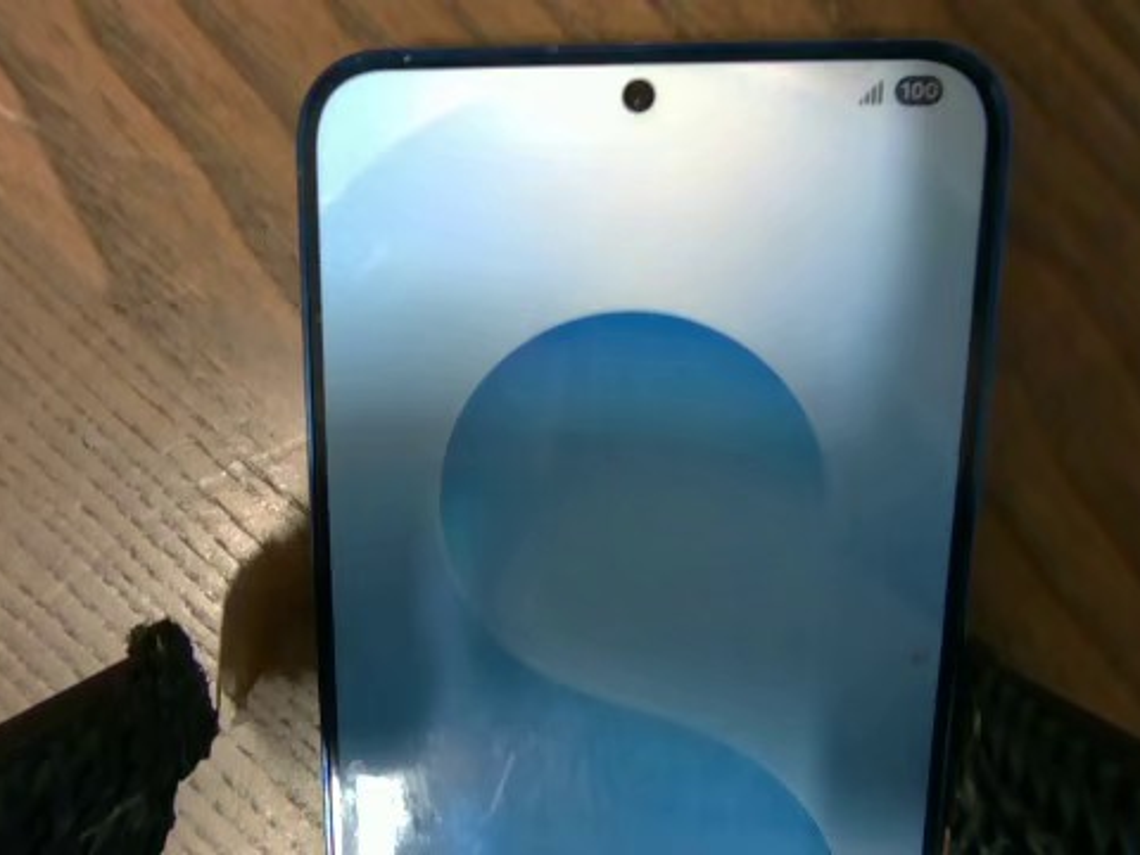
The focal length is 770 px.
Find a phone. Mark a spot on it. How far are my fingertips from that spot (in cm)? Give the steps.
Where the fingertips would meet: at (557, 702), depth ~ 9.5 cm
Phone: at (649, 245), depth ~ 8.7 cm
Ahead = object depth - fingertip depth = 8.7 - 9.5 = -0.8 cm
Right of the fingertips ~ 1.0 cm
Down from the fingertips ~ -5.4 cm
Distance = sqrt(ahead**2 + right**2 + down**2) = sqrt((-0.8)**2 + 1.0**2 + (-5.4)**2) = 5.5 cm
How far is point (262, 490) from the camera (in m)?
0.099
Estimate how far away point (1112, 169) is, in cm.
8.6
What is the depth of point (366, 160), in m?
0.089
